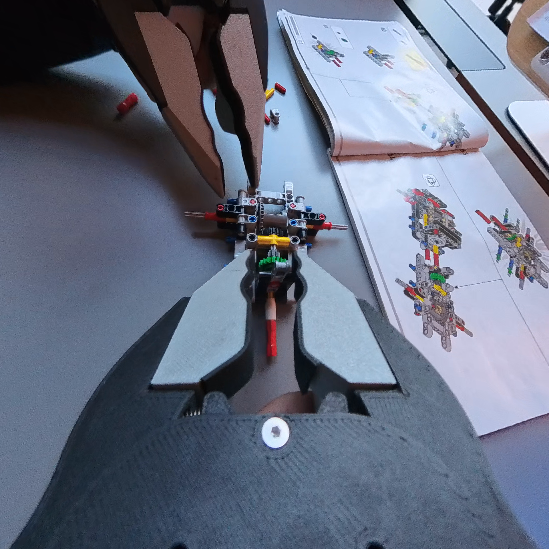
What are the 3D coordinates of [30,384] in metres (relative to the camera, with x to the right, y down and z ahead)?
(-0.150, 0.067, 0.142)

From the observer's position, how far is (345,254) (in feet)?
0.671

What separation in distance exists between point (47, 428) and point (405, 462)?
0.190 meters

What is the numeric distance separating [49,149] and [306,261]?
0.251m

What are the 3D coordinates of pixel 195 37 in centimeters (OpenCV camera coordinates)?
(-5.3, -15.8, 15.4)

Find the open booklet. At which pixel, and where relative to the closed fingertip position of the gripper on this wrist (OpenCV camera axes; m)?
[445,237], offset (0.164, -0.021, 0.067)

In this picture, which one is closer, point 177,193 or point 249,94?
point 249,94

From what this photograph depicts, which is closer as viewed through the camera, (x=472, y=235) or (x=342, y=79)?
(x=472, y=235)

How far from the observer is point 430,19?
38.2 cm

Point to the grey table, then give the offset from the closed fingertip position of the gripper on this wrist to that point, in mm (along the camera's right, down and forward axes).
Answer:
(89, 208), offset (-150, -40, 35)

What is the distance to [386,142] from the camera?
238 mm

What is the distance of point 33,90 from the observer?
0.728 feet

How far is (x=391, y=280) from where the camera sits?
19.7 centimetres

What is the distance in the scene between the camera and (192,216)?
0.185m

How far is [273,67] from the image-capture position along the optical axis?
0.284m

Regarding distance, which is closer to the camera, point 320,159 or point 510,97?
point 320,159

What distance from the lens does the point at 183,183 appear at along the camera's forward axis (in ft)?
0.681

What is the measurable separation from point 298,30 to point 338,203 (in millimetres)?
263

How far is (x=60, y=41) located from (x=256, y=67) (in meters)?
0.182
